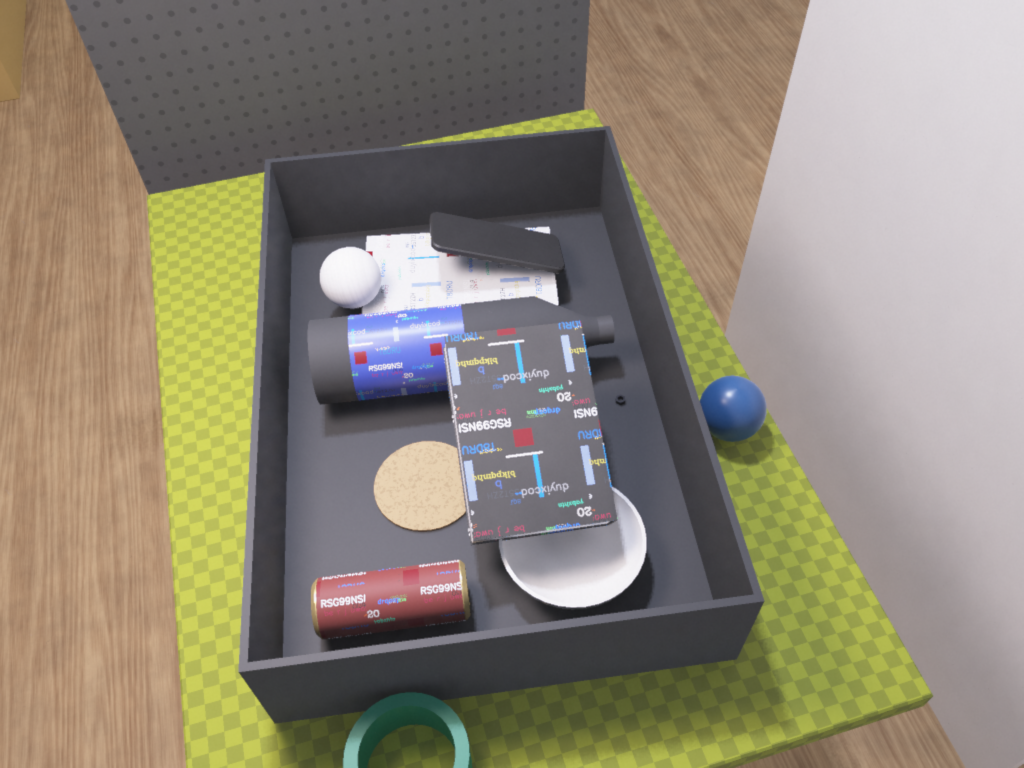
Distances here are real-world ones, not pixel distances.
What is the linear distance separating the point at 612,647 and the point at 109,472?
1.26 metres

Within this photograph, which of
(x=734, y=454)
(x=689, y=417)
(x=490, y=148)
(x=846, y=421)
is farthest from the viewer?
(x=846, y=421)

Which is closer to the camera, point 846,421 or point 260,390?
point 260,390

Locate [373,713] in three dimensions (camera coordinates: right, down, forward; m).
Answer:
(-0.110, 0.262, 0.724)

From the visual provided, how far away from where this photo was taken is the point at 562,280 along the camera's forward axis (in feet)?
3.53

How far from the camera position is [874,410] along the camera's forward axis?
4.432 ft

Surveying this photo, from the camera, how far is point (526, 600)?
829mm

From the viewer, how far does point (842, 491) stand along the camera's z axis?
150.4cm

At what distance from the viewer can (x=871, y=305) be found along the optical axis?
50.94 inches

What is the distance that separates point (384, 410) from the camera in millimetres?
963

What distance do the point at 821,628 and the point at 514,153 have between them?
0.62 meters

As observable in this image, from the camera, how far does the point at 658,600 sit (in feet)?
2.71

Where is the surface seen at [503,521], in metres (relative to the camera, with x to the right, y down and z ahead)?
(-0.007, 0.120, 0.794)

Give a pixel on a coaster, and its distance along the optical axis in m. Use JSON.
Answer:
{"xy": [421, 487], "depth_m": 0.899}

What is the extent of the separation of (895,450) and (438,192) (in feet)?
2.48

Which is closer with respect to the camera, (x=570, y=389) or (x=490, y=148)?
(x=570, y=389)

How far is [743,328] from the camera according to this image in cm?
173.0

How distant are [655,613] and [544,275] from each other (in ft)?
1.52
